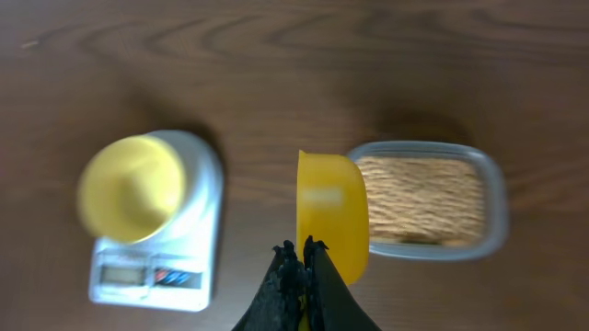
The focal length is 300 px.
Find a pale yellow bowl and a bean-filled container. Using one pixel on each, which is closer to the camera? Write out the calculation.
Pale yellow bowl: pixel (132, 180), depth: about 37.2 cm
Bean-filled container: pixel (434, 184), depth: about 32.4 cm
Compare the depths: 32.4 < 37.2
Closer to the camera: bean-filled container
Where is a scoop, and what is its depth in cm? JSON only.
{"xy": [332, 222], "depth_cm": 10.8}
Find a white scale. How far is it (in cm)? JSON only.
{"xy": [152, 274], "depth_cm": 36.8}
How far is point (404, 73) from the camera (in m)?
0.417
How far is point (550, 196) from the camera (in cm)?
36.0
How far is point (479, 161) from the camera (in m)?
0.310
